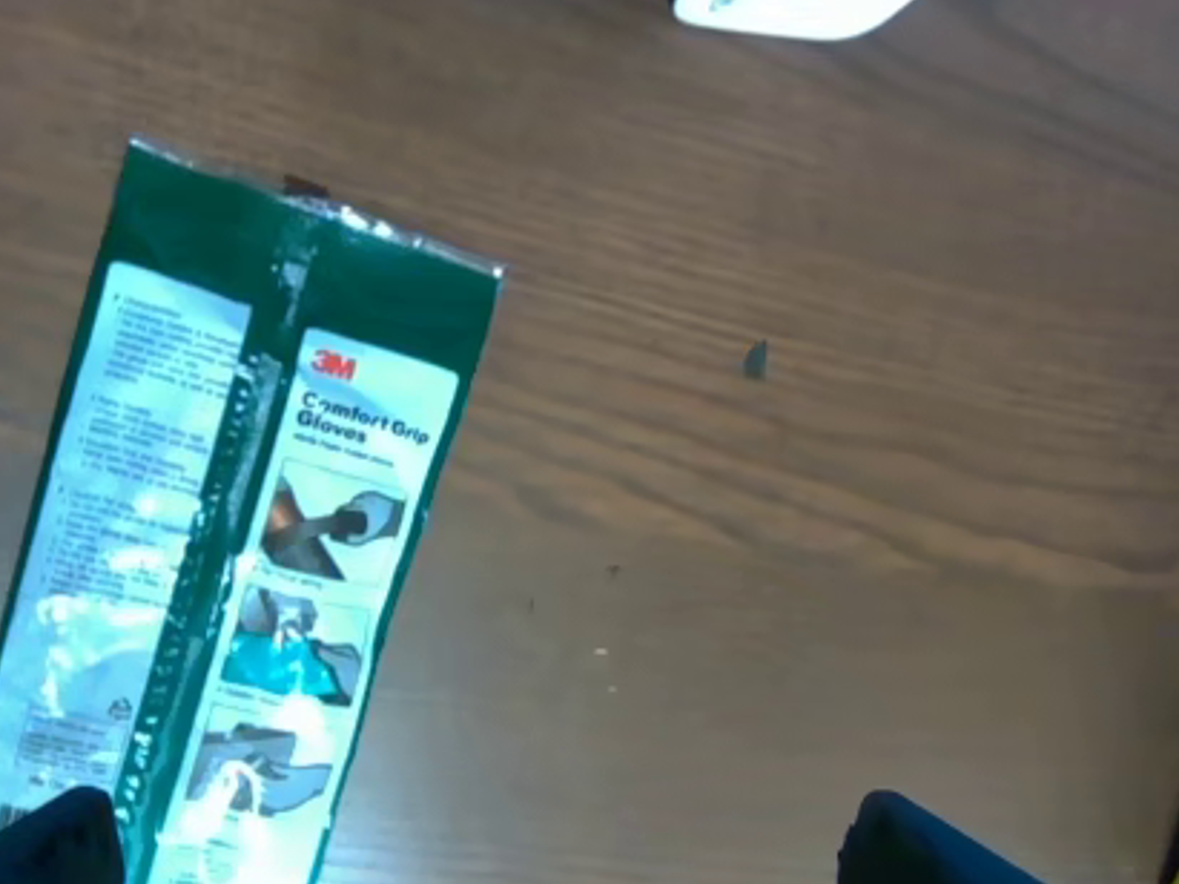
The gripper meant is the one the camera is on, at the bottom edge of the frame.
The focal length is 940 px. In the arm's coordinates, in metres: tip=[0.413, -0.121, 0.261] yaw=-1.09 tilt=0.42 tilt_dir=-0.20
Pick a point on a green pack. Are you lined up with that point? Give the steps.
Green pack: at (239, 569)
Where the gripper would land: (279, 515)
Offset right in the picture ≈ -0.015 m
Offset up in the picture ≈ -0.019 m
Picture right, in the arm's axes = (cos(yaw), sin(yaw)) = (cos(-1.09), sin(-1.09)) = (0.462, -0.887)
Picture up, in the arm's axes = (-sin(yaw), cos(yaw)) = (0.887, 0.462)
Move = offset right * picture right + offset up * picture up = -0.015 * (0.462, -0.887) + (-0.019) * (0.887, 0.462) = (-0.024, 0.005) m
New position = tip + move = (0.413, -0.121) + (-0.024, 0.005) = (0.389, -0.116) m
Length of the move = sqrt((-0.024)^2 + 0.005^2) = 0.025 m
Lined up (within 0.02 m)? 0.025 >= 0.02, so no
